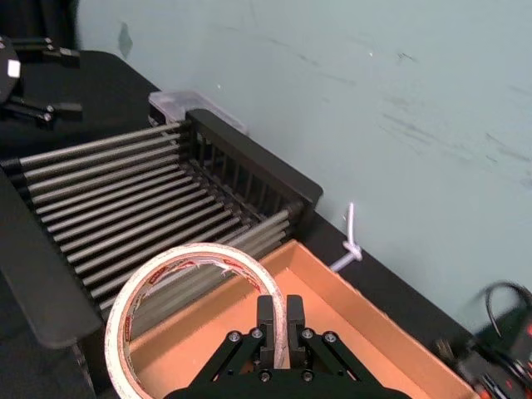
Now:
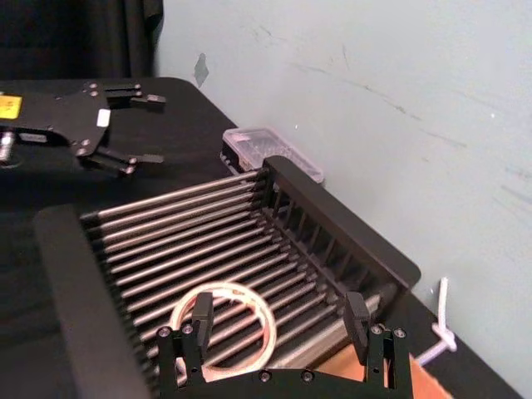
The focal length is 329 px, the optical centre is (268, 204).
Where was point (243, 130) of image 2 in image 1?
[169, 93]
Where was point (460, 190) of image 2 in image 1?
[355, 123]
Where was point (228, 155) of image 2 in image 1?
[155, 117]
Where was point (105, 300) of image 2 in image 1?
[31, 223]
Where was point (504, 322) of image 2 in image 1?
[395, 229]
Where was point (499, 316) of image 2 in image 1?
[392, 225]
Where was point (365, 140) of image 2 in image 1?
[278, 90]
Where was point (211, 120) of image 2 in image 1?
[139, 88]
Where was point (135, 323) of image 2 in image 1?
[68, 260]
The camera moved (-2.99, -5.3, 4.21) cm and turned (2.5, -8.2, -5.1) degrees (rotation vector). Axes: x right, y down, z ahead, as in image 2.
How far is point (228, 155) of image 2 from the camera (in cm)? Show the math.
Match in image 1: (155, 117)
Lens distortion: small
Corrected for the turn = (155, 117) rotated by (-2.5, 8.2, 5.1) degrees = (213, 128)
Shift in y = 128 - 155 = -27 px
Pixels from centre = 128 - 204 = -76 px
Depth = (focal length * move down - pixels from centre * move ahead) / shift = (329 * (-5.3) - (-76) * 4.21) / (-27) = (-1743.7 - (-319.96)) / (-27) = -1423.74 / (-27) = 52.7 cm
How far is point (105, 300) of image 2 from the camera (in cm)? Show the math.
Match in image 1: (31, 223)
Lens distortion: small
Corrected for the turn = (31, 223) rotated by (-2.5, 8.2, 5.1) degrees = (95, 218)
Shift in y = 218 - 300 = -82 px
Pixels from centre = 218 - 204 = 14 px
Depth = (focal length * move down - pixels from centre * move ahead) / shift = (329 * (-5.3) - 14 * 4.21) / (-82) = (-1743.7 - 58.94) / (-82) = -1802.64 / (-82) = 22.0 cm
